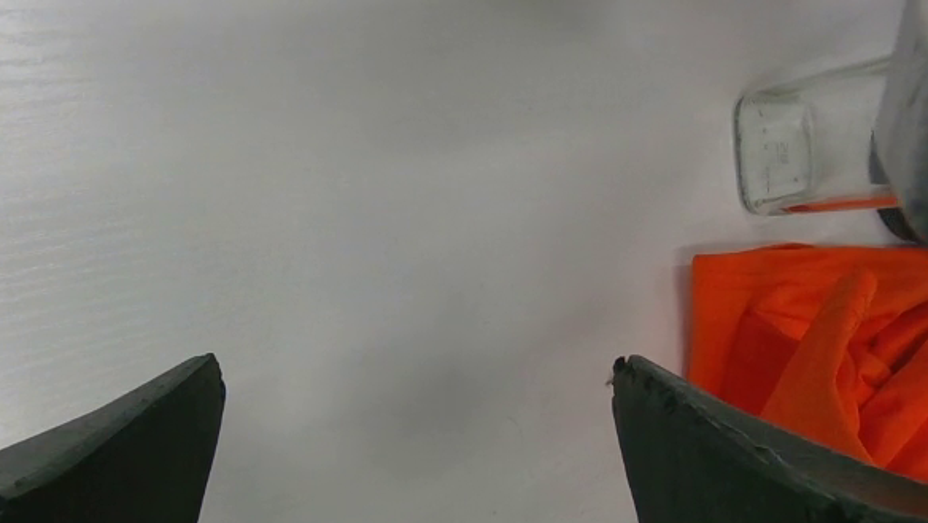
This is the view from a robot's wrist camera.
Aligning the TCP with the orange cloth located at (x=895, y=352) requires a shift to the right.
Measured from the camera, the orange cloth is 30cm away.
